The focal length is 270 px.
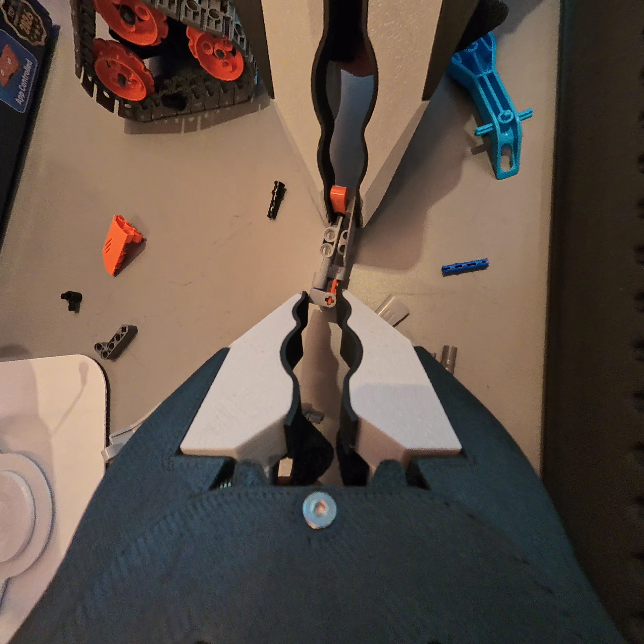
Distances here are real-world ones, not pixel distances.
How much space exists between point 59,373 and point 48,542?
0.394 feet

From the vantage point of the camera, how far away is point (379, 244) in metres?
0.17

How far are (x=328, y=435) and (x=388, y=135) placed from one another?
0.521 ft

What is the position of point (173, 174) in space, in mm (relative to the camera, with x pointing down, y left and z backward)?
(-114, 115, -208)

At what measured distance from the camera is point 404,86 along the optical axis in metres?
0.10

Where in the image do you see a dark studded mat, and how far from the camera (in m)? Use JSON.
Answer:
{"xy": [599, 313], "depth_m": 0.125}

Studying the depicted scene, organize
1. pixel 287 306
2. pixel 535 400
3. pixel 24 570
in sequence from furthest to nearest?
1. pixel 24 570
2. pixel 535 400
3. pixel 287 306

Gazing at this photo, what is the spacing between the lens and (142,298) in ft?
0.67

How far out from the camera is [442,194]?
0.16 m

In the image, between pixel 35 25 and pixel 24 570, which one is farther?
pixel 35 25

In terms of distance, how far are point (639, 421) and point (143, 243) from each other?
30.6 centimetres

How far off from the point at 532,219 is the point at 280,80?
147 millimetres

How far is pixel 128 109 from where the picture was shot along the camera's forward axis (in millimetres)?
214

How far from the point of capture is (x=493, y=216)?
0.510 feet

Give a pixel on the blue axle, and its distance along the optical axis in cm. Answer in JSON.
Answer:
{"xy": [464, 266], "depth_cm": 15.1}

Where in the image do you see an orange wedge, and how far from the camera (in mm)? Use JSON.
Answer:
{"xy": [120, 244], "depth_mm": 196}

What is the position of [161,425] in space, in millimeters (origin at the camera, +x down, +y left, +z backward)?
(26, 41, -68)

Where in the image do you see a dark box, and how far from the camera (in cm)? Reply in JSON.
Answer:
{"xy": [17, 69], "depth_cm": 23.1}

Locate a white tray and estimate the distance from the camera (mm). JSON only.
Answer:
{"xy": [45, 418], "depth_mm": 207}

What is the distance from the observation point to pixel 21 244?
23.6cm

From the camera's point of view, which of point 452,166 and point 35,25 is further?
point 35,25

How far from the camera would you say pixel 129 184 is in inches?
8.52

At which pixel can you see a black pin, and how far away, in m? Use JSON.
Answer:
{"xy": [277, 199], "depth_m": 0.183}
